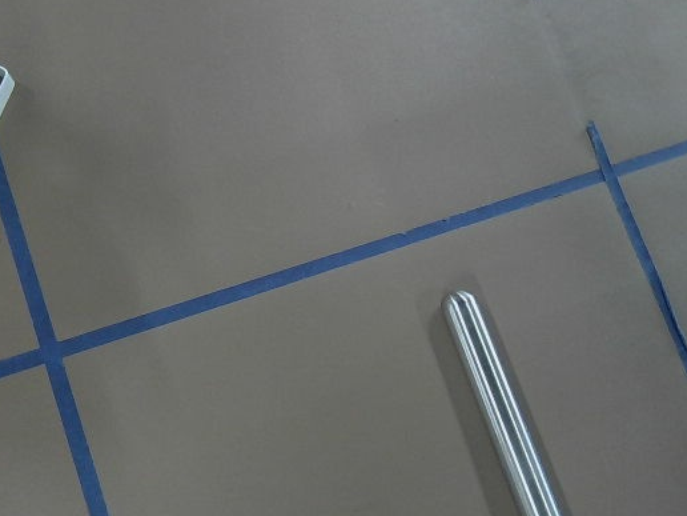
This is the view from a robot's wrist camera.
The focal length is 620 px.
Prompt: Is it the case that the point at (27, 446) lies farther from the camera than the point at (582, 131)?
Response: no

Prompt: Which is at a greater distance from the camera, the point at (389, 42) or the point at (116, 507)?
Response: the point at (389, 42)

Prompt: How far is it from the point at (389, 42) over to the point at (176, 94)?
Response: 0.156m

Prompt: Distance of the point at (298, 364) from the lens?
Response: 0.391m

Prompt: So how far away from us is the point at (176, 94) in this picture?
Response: 0.415m

